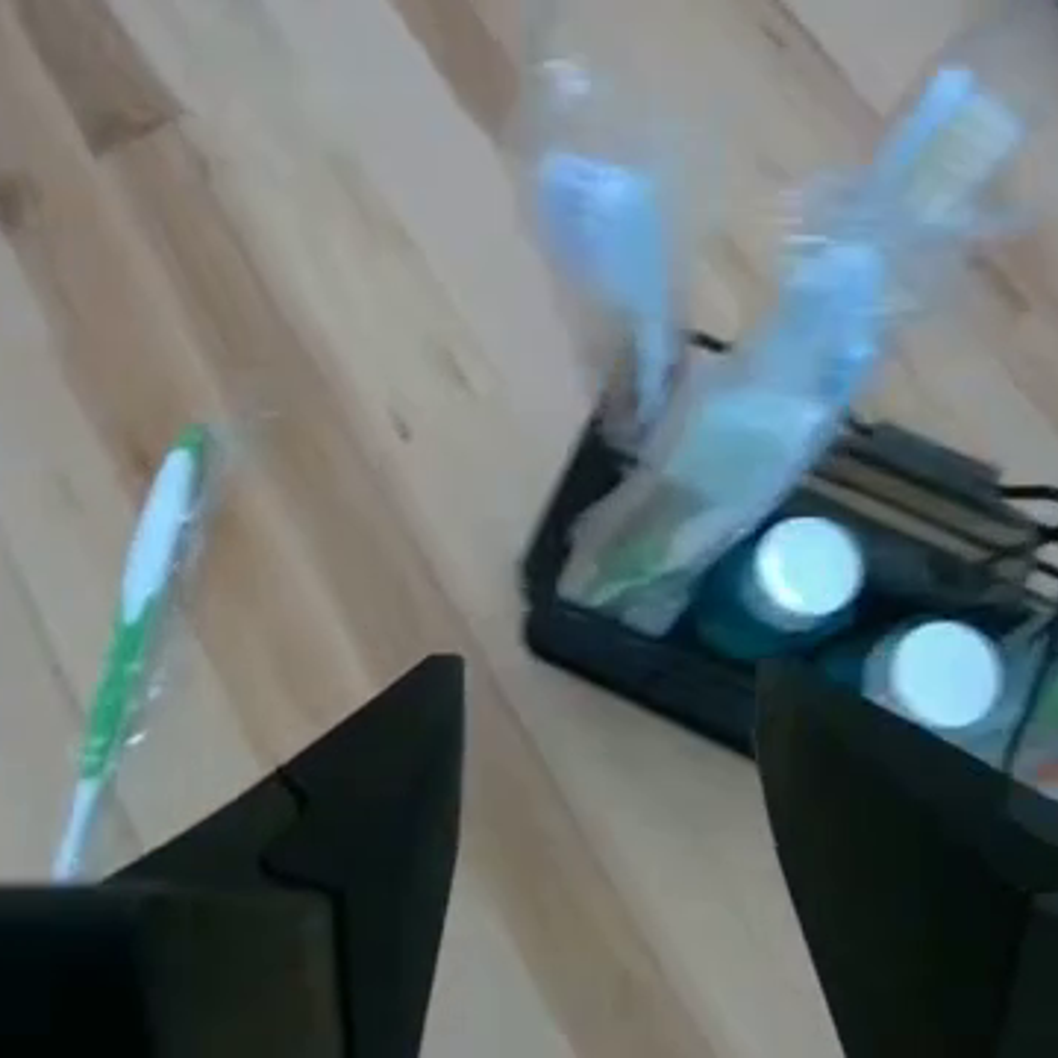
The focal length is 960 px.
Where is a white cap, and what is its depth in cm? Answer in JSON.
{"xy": [809, 568], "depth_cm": 21.0}
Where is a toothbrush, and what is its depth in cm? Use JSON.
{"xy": [171, 518], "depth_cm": 31.7}
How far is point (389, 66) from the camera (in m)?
0.37
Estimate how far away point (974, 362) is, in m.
0.33
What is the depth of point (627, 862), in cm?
29.3
